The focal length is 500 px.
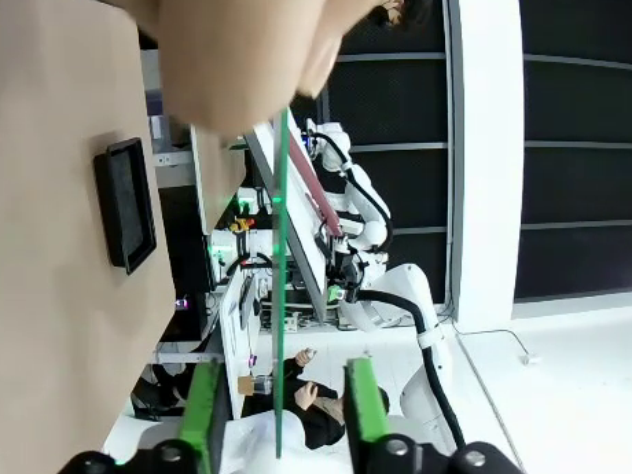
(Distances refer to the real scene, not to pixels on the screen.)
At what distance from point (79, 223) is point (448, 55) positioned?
4.37m

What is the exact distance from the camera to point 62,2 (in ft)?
1.74

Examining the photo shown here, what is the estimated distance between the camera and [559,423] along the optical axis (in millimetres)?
3484

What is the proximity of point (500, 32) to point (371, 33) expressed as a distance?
1190 mm

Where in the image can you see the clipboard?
[280, 272]

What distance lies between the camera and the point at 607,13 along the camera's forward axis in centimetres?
413.8

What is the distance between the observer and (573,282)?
5.14 m

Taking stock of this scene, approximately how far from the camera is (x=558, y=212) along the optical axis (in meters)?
4.86

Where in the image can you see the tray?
(127,204)

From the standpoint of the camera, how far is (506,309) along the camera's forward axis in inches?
195.60

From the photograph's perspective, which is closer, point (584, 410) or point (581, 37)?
point (584, 410)

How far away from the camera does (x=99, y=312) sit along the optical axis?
631 millimetres

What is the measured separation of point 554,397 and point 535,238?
5.881 ft

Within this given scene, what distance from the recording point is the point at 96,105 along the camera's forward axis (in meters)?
0.65

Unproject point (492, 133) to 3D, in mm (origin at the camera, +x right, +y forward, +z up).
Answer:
(1642, 4370, 958)

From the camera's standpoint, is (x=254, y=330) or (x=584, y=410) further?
(x=584, y=410)

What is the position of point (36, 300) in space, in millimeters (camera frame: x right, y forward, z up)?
(-298, 471, -66)

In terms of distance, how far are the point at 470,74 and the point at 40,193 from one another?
14.107 feet

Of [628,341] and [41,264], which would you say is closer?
[41,264]
